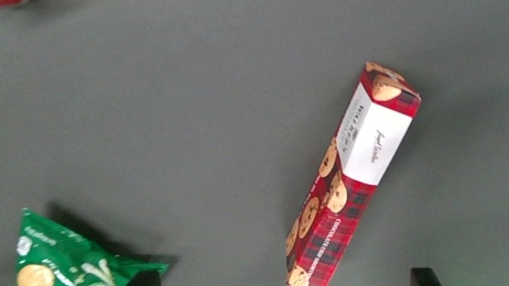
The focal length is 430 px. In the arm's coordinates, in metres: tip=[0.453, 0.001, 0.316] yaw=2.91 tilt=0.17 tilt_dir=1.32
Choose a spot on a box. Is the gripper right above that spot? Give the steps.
Box: at (353, 177)
Where the gripper would land: (301, 86)
Error right in the image ≈ 0.048 m
Error up in the image ≈ -0.065 m
Image right, in the arm's axes = (cos(yaw), sin(yaw)) = (cos(2.91), sin(2.91)) = (-0.973, 0.230)
Image up, in the arm's axes = (-sin(yaw), cos(yaw)) = (-0.230, -0.973)
Move = error right × image right + error up × image up = 0.048 × (-0.973, 0.230) + (-0.065) × (-0.230, -0.973) = (-0.032, 0.074) m
Target = tip + move = (0.453, 0.001) + (-0.032, 0.074) = (0.421, 0.075) m
Distance to move = √((-0.032)² + 0.074²) = 0.081 m
Lined up (within 0.02 m)? 0.081 ≥ 0.02, so no
